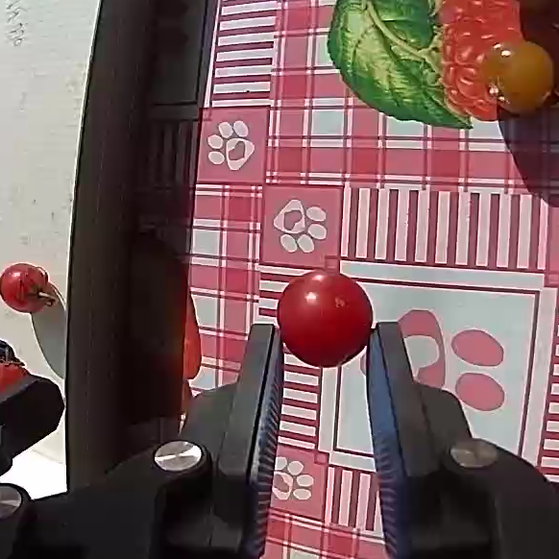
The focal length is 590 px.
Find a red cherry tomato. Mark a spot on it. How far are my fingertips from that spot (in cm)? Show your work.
Where the fingertips would meet: at (325, 357), depth ≈ 12.9 cm
Red cherry tomato: at (322, 312), depth ≈ 11.7 cm
Ahead = object depth − fingertip depth = 11.7 − 12.9 = -1.2 cm
Right of the fingertips ≈ -0.1 cm
Down from the fingertips ≈ -1.3 cm
Distance = √(ahead² + right² + down²) = √((-1.2)² + (-0.1)² + (-1.3)²) = 1.8 cm
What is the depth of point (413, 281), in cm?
18.9
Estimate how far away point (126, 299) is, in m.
0.23
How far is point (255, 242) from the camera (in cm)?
20.9
